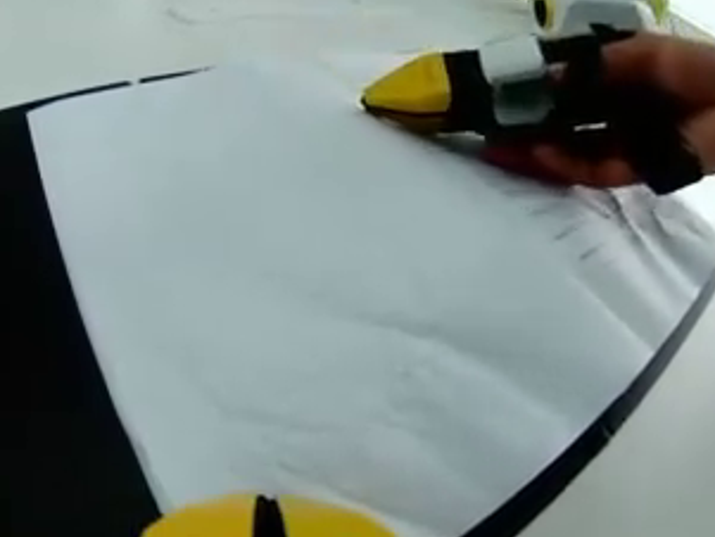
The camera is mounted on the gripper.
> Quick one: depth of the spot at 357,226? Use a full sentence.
Looking through the camera, the spot at 357,226 is about 20.9 cm away.
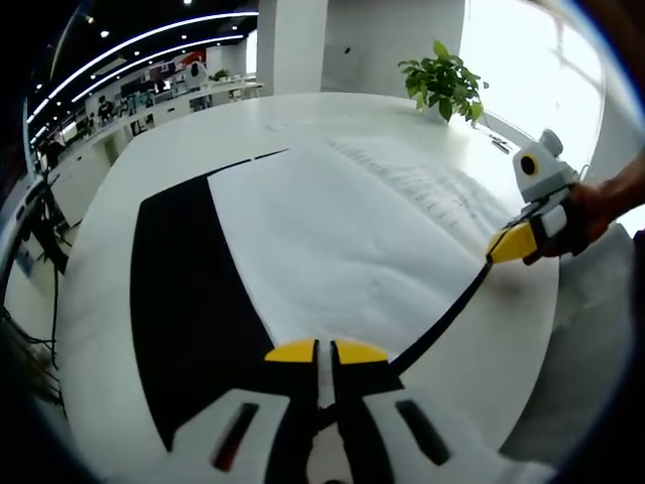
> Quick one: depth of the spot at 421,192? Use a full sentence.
Looking through the camera, the spot at 421,192 is about 24.0 cm away.
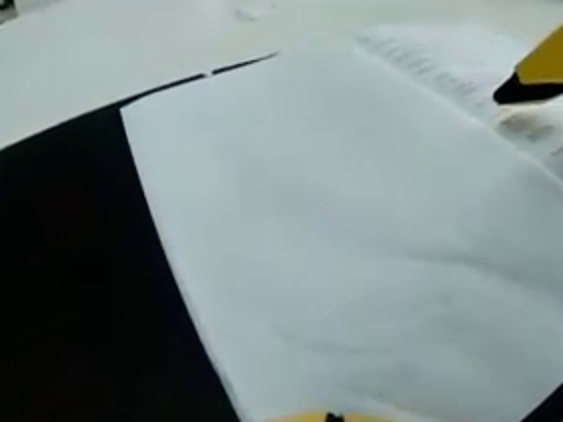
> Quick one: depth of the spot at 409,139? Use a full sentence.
Looking through the camera, the spot at 409,139 is about 22.2 cm away.
